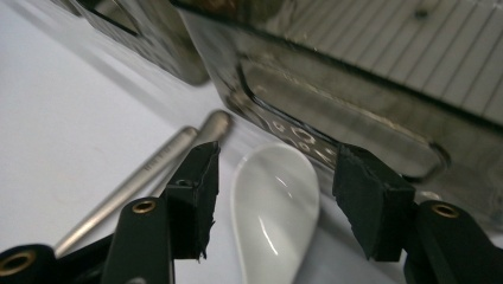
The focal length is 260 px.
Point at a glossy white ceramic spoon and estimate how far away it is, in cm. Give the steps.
Position in the image: (274, 197)
Edges: (233, 213), (318, 213)
Span in the image = 318 - 233 = 85 px
True span ≈ 4.0 cm
Distance = focal length · true span / span in the image = 260 · 4.0 / 85 = 12.2 cm
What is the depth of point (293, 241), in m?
0.12
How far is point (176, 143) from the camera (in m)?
0.16
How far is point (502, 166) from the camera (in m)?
0.06
